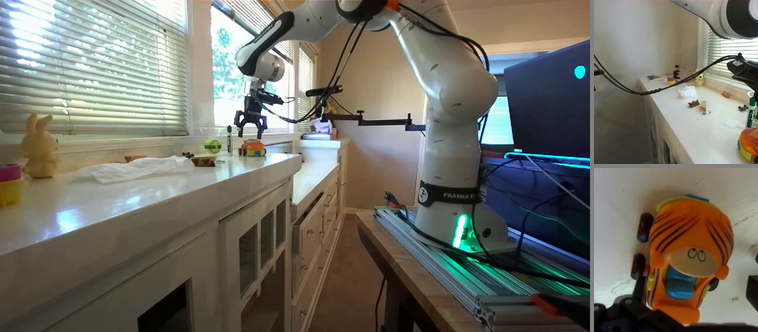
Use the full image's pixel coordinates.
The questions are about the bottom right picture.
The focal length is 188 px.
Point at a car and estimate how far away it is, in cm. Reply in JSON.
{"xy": [688, 259], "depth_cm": 15.0}
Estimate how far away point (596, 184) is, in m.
0.179
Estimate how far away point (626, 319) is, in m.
0.109
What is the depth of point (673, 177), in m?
0.185
